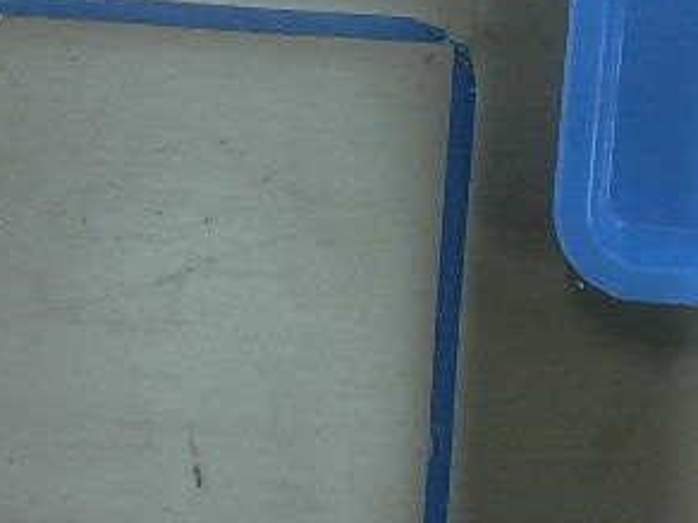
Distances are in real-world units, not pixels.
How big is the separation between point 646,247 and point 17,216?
0.26 meters

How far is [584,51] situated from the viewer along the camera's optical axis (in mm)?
407

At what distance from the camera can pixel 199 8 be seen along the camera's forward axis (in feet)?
1.47

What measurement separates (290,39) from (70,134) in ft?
0.32

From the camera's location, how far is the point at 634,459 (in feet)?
1.57

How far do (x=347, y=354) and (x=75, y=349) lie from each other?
0.372 feet

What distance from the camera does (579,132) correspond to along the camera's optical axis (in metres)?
0.41

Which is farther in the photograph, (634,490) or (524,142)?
(634,490)

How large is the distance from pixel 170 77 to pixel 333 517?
0.657 feet

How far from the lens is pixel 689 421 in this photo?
18.59 inches

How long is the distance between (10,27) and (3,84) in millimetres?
23

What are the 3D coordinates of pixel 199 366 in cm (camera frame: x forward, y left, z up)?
(48.5, 6.2, -4.4)

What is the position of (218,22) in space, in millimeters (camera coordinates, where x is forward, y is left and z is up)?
(448, 52, 96)

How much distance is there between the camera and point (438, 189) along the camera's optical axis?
457 mm

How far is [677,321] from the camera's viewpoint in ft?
1.51

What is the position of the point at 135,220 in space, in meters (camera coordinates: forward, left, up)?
(0.472, 0.087, 0.017)

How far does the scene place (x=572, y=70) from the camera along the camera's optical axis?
1.342 feet

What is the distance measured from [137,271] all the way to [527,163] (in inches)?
6.60

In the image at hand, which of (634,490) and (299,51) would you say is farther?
(634,490)

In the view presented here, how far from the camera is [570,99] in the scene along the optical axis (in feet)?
1.35
